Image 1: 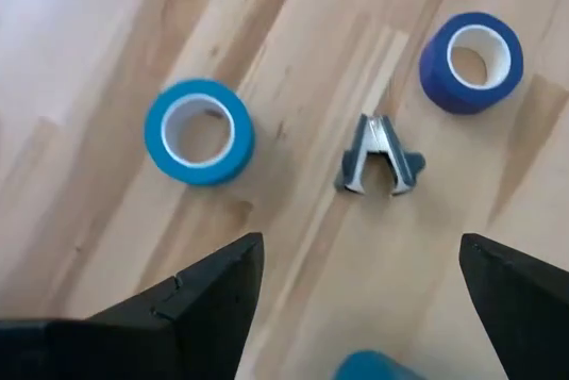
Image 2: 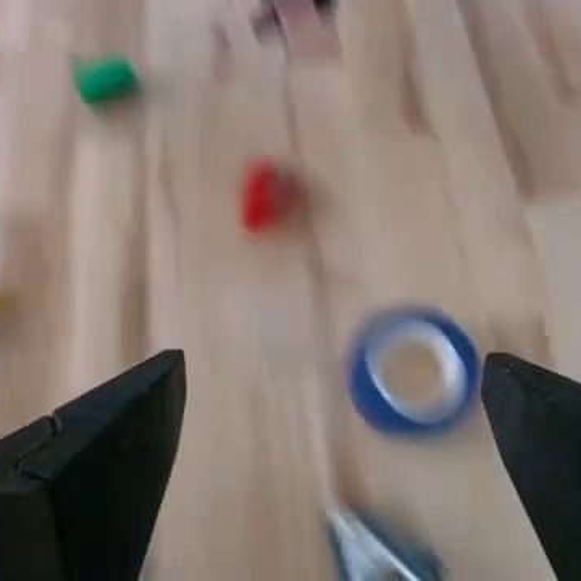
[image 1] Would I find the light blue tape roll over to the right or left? left
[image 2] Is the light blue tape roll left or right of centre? right
